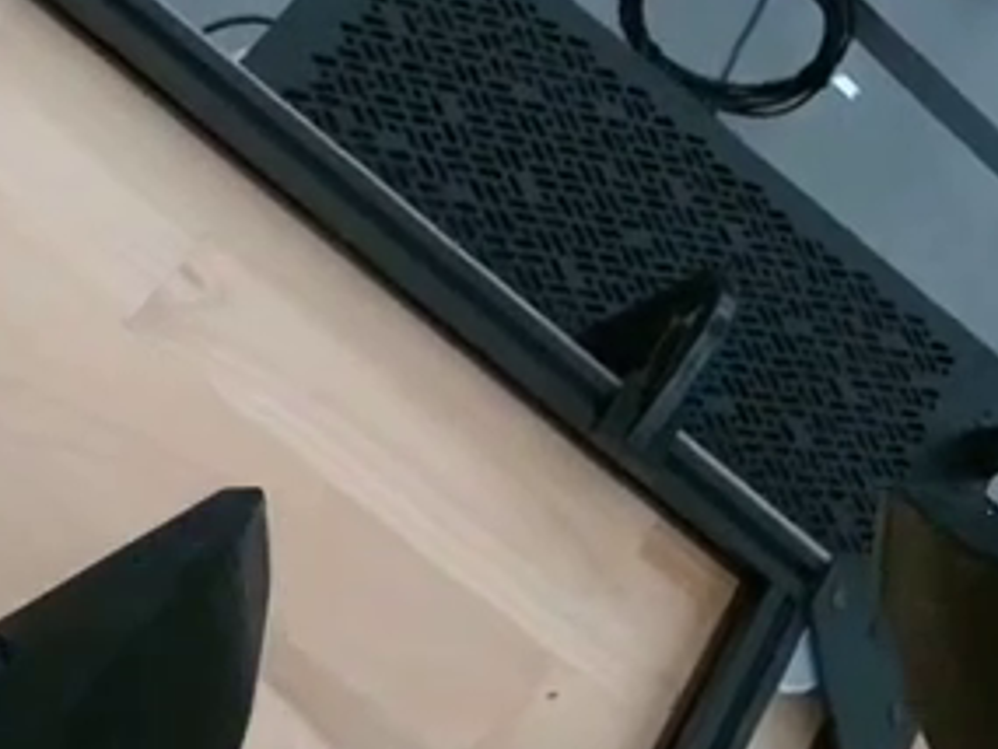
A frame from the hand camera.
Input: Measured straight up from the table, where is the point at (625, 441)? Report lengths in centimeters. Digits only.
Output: 2.3
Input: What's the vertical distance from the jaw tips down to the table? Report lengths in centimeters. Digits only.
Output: 27.1
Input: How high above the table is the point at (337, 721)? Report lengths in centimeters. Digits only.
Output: 0.0
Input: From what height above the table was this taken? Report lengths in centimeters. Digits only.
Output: 37.1
